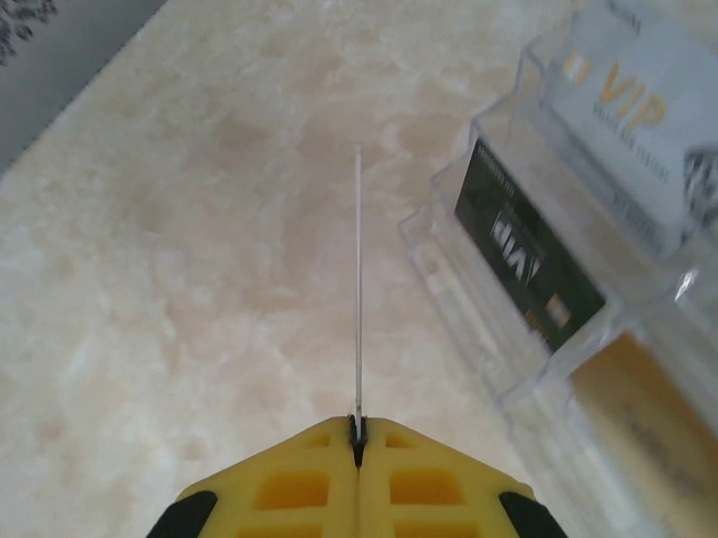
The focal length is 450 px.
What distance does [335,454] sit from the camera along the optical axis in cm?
7.4

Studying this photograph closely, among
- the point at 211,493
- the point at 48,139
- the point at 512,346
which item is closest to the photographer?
the point at 211,493

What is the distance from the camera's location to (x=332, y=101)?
1.075ft

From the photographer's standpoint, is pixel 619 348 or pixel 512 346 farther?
pixel 512 346

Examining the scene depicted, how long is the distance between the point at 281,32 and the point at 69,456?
0.36 m

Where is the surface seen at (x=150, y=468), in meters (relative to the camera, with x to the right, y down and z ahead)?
(-0.124, 0.118, 0.262)

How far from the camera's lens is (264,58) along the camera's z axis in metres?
0.37

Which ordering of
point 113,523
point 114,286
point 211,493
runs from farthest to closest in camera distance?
point 114,286 → point 113,523 → point 211,493

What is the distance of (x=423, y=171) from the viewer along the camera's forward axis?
280 mm

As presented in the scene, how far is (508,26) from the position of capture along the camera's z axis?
0.30 metres

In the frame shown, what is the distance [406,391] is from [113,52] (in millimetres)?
503

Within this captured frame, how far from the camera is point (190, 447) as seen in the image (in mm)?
259

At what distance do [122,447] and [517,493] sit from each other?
0.923ft

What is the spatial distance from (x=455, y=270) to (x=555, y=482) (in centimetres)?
11.3

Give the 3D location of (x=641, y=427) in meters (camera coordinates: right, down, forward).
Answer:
(0.096, 0.054, 0.151)

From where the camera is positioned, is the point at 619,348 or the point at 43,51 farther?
the point at 43,51

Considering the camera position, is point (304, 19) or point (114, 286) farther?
point (304, 19)

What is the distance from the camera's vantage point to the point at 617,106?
157mm

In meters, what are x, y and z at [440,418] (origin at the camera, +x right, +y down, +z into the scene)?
(0.041, 0.074, 0.221)

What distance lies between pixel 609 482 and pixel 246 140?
31.1cm

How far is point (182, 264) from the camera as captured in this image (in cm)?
31.4

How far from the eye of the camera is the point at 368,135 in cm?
30.5

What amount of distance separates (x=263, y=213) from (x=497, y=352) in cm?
17.8
